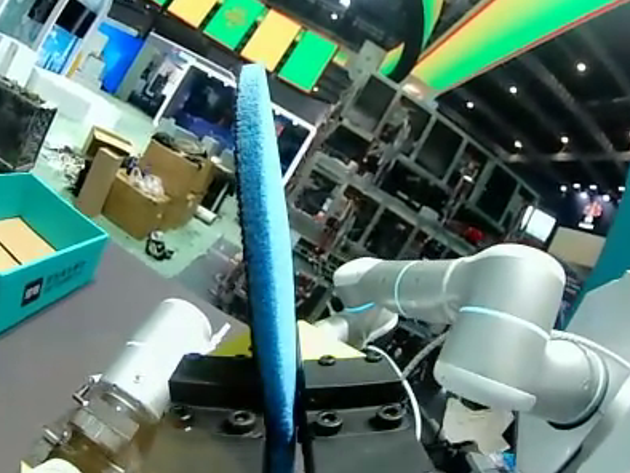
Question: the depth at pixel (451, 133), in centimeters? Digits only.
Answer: 226.2

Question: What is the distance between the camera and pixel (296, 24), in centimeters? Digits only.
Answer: 642.7

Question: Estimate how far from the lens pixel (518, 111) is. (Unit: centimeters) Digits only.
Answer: 605.5

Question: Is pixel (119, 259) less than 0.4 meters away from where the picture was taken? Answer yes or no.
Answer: No

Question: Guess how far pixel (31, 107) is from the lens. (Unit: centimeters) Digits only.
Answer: 165.7

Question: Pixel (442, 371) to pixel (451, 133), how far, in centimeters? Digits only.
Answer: 229.1

